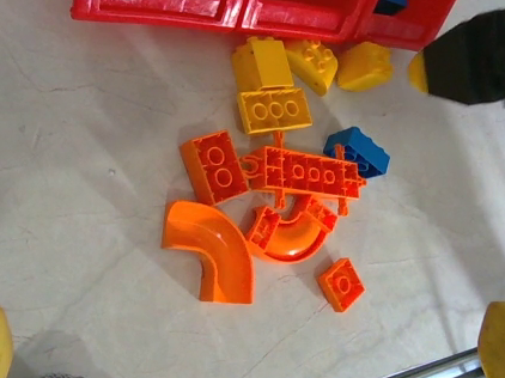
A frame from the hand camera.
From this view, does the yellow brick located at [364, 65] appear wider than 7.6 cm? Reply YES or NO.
NO

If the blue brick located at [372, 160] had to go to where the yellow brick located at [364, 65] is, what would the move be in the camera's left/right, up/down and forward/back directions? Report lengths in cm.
left: 0.2 cm, up: 8.5 cm and forward: 2.0 cm

